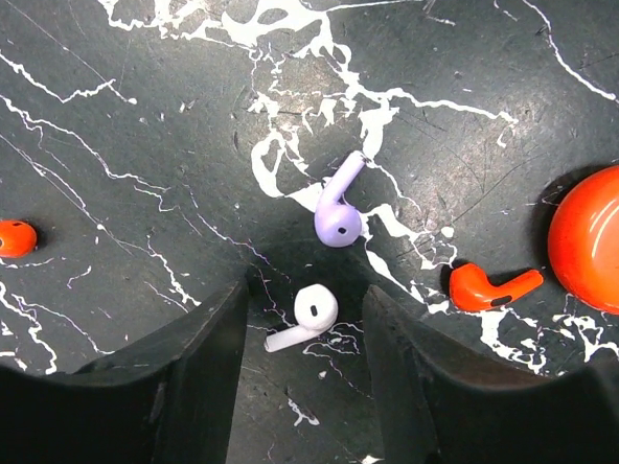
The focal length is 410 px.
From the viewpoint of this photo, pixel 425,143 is 14.0 centimetres away.
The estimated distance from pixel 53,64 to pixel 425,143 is 13.2 centimetres.
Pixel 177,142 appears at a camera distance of 14.5 centimetres.
